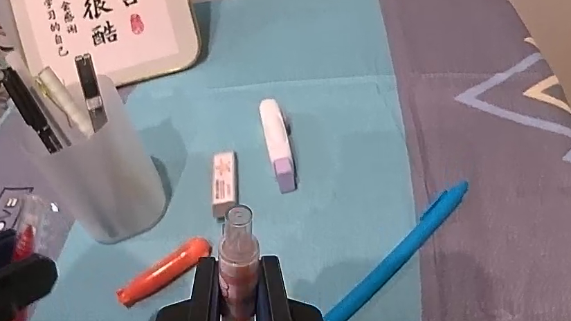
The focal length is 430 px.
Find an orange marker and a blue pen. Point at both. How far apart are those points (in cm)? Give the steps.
Orange marker: at (163, 271), depth ≈ 25.9 cm
Blue pen: at (399, 254), depth ≈ 23.3 cm
Difference across the image ≈ 14.2 cm
Depth difference = 25.9 - 23.3 = 2.6 cm
Distance = √(difference across the image² + depth difference²) = √(14.2² + 2.6²) = 14.4 cm
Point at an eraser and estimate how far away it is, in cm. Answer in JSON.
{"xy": [225, 185], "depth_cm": 29.6}
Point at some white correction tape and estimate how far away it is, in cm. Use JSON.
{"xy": [277, 143], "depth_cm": 29.4}
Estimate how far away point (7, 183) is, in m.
0.37
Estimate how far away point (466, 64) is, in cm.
33.8
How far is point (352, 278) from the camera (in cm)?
23.7
